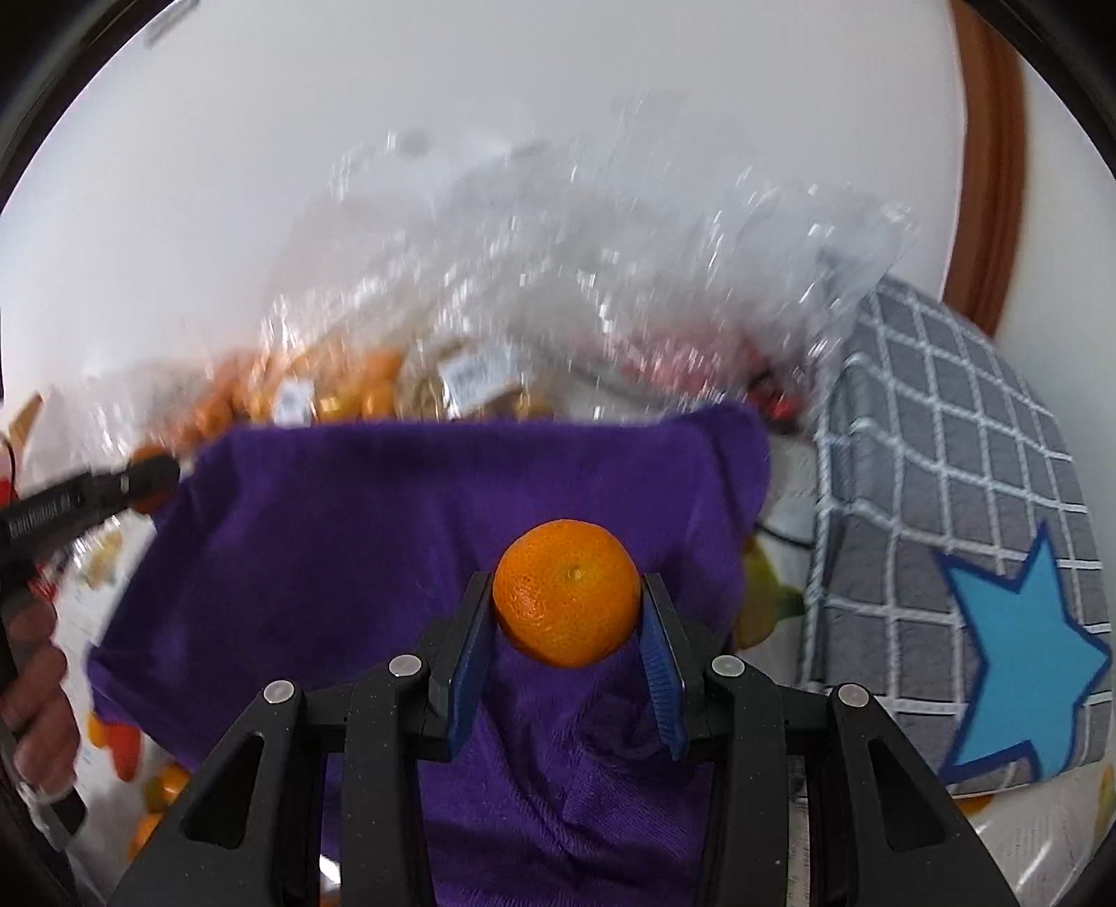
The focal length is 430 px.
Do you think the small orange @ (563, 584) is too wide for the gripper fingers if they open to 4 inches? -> no
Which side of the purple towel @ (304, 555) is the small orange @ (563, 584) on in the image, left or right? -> right
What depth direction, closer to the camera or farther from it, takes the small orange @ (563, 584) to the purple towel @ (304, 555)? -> farther
